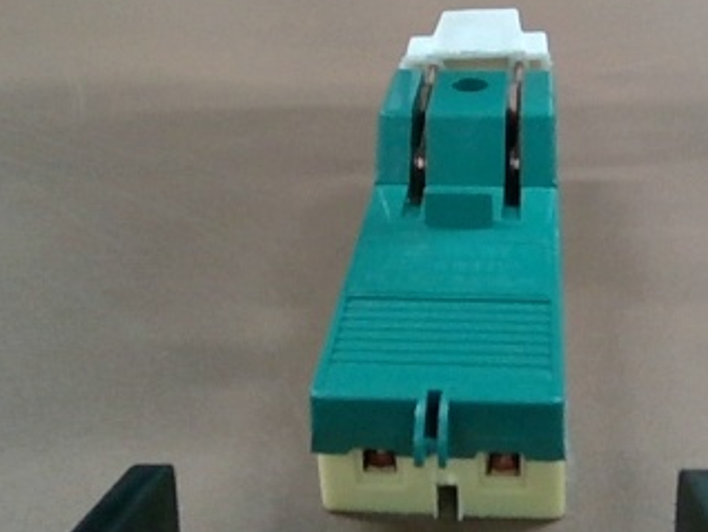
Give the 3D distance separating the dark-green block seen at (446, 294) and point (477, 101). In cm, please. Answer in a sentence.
That's roughly 5.6 cm.
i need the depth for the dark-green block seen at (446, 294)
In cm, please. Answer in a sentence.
That's 16.6 cm.
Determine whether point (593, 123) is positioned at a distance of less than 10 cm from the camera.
No.
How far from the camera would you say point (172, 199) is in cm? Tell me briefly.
Roughly 27.1 cm from the viewpoint.
